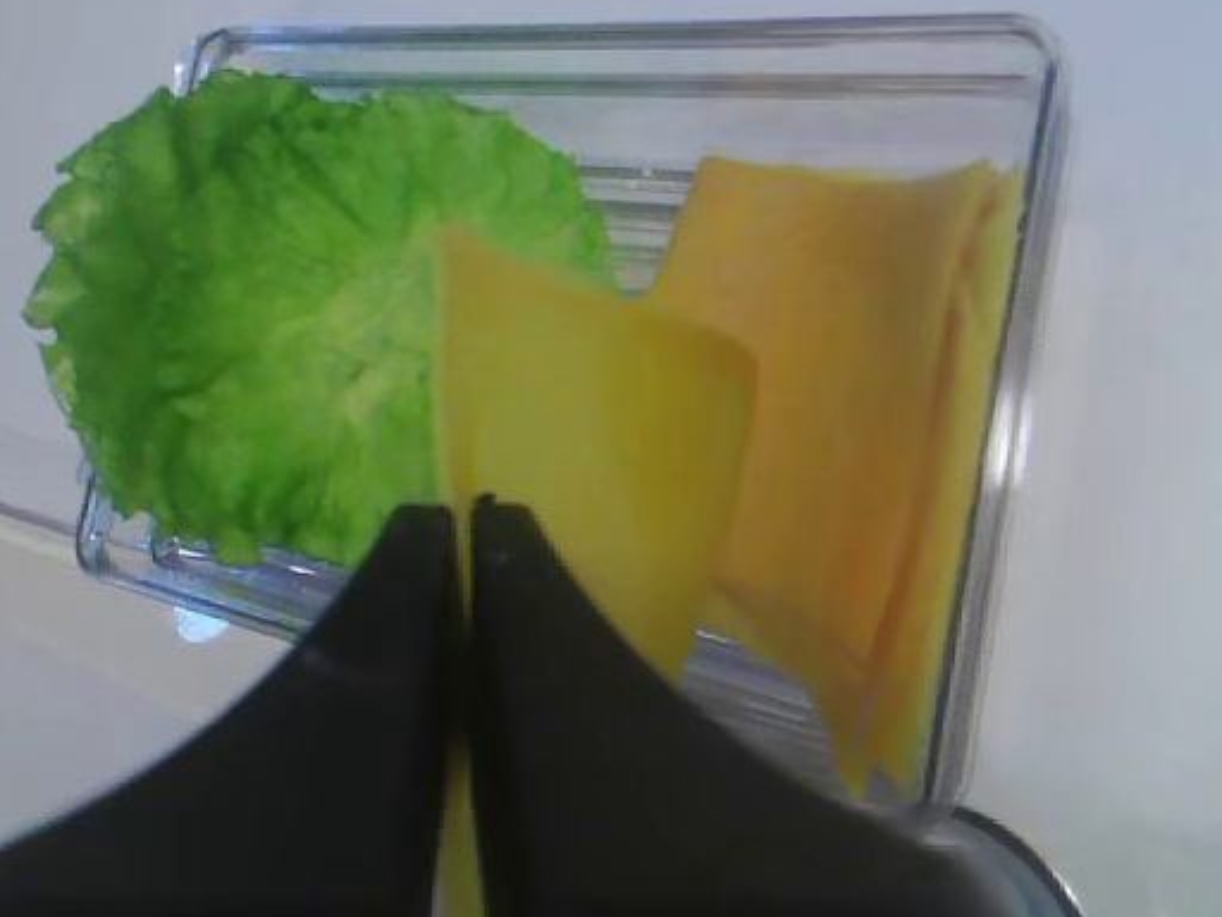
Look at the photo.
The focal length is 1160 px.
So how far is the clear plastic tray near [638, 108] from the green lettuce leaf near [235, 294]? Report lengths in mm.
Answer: 105 millimetres
